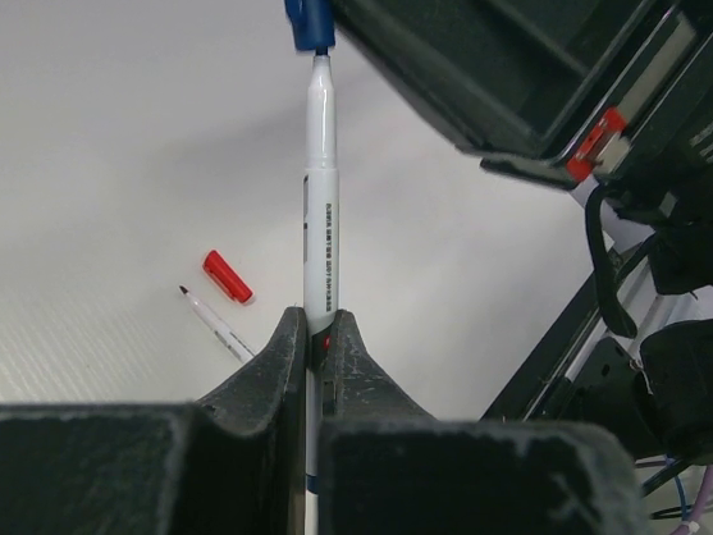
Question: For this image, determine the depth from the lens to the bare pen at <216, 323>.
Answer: 32.7cm

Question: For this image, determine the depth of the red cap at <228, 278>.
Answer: 34.0cm

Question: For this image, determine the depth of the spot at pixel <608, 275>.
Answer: 19.1cm

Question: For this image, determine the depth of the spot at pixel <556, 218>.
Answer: 57.1cm

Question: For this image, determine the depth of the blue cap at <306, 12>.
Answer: 12.4cm

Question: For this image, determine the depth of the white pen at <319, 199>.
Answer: 13.3cm

